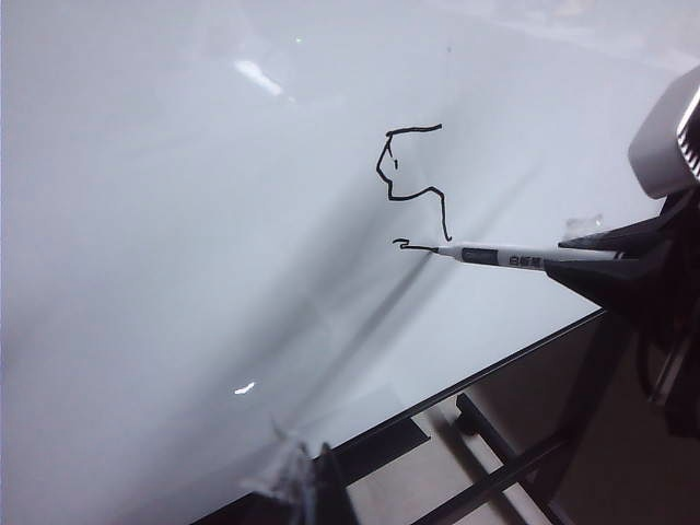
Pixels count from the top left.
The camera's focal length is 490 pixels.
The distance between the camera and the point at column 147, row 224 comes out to 250 mm.
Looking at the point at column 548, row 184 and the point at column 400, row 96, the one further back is the point at column 548, row 184.
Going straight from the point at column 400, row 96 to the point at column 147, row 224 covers 154 mm.
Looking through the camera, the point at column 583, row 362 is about 744 mm away.
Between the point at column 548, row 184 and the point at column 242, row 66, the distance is 270 mm.
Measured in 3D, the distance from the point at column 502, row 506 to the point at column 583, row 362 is 515 mm.
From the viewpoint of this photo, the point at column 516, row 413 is 1190 mm away.
